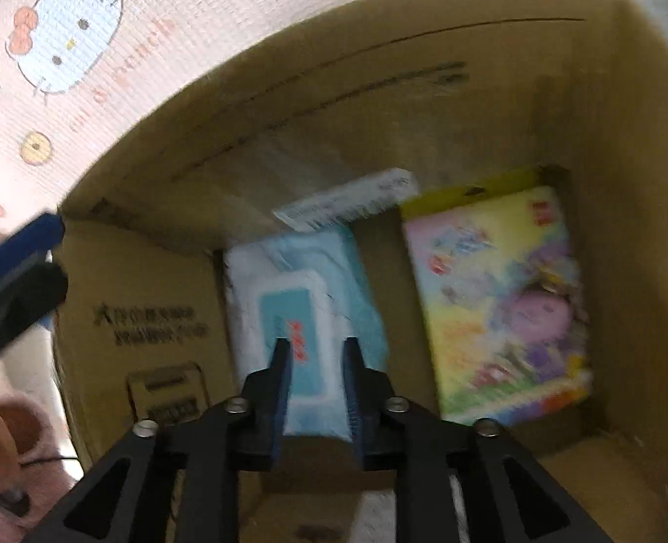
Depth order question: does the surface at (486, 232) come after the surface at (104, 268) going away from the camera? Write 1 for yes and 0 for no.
1
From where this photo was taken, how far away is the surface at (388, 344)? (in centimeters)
21.0 cm
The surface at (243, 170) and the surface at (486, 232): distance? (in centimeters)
15.8 cm
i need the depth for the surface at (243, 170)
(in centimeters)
11.9 cm
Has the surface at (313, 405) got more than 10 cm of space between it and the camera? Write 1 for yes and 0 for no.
1
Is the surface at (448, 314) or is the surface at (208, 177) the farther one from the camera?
the surface at (448, 314)
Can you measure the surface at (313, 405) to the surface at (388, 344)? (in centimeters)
6.8 cm
